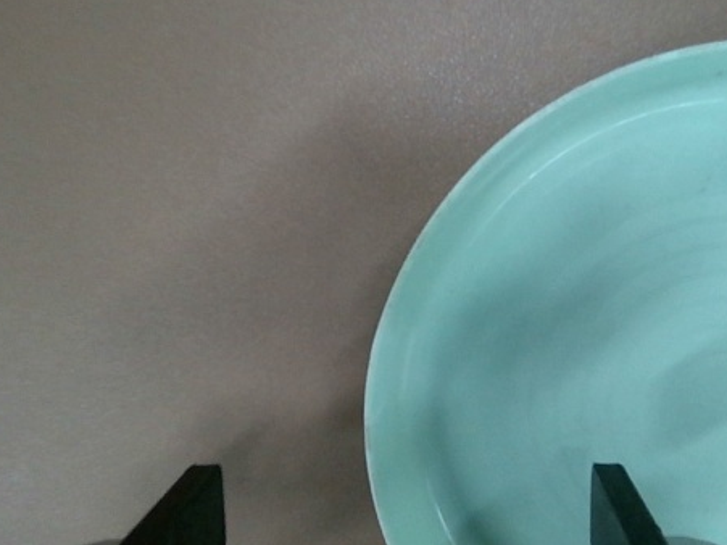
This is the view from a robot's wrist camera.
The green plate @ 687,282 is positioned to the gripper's right.
